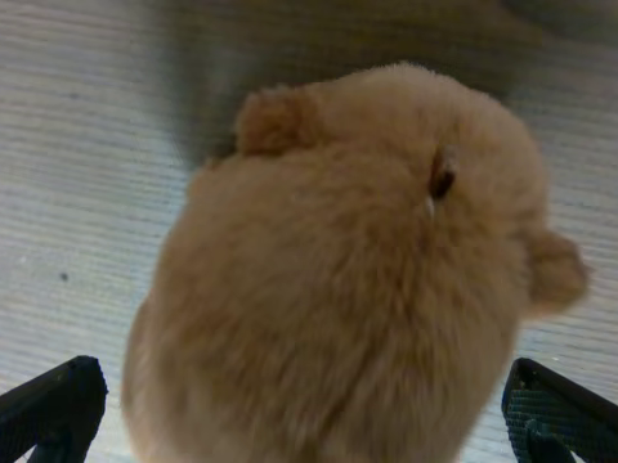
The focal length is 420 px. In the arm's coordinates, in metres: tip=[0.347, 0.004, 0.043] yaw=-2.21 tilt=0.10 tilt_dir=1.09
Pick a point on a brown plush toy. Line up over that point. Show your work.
Brown plush toy: at (365, 257)
Where the gripper would land: (313, 257)
Error right in the picture: about 0.012 m
Error up in the picture: about 0.041 m
Picture right, in the arm's axes = (cos(yaw), sin(yaw)) = (cos(-2.21), sin(-2.21)) = (-0.597, -0.803)
Picture up, in the arm's axes = (-sin(yaw), cos(yaw)) = (0.803, -0.597)
Move = error right * picture right + error up * picture up = 0.012 * (-0.597, -0.803) + 0.041 * (0.803, -0.597) = (0.026, -0.034) m
New position = tip + move = (0.347, 0.004) + (0.026, -0.034) = (0.373, -0.030) m
Distance to move = sqrt(0.026^2 + (-0.034)^2) = 0.043 m
Already lined up (within 0.02 m)? 0.043 >= 0.02, so no
